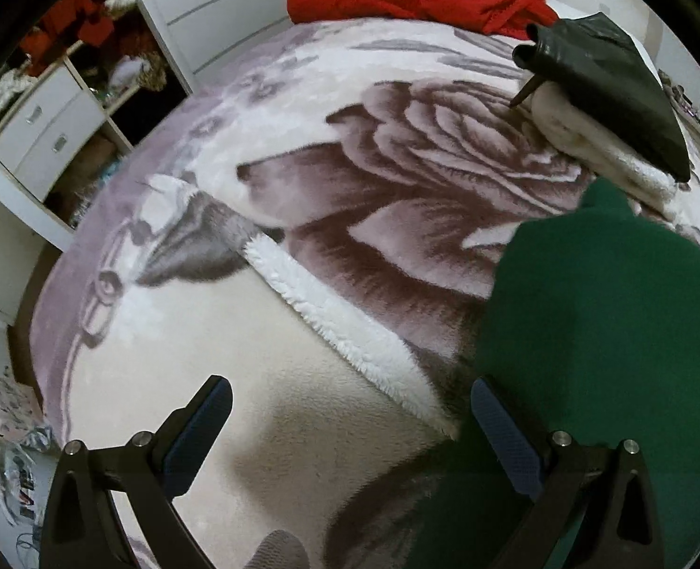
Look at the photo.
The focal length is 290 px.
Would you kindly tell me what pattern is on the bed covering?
A large flower with leaves
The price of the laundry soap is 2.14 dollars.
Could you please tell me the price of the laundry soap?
2.14 dollars
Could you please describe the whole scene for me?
The view looks down on a bed covered with a plush cream, purple and brown blanket. A dark green cloth lies on the right, with a black item resting on a pale folded fabric behind it and red fabric at the far end. White drawers and cluttered shelves stand to the left, and two dark gripper fingers reach in from the bottom.
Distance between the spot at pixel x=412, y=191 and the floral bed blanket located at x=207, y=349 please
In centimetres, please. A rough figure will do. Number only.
22
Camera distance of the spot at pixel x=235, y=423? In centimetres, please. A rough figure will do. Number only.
18
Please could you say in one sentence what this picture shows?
A two-fingered gripper is held over a bed with a plush patterned cover and several pieces of fabric lying on it.
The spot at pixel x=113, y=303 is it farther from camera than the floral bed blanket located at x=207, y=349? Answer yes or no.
yes
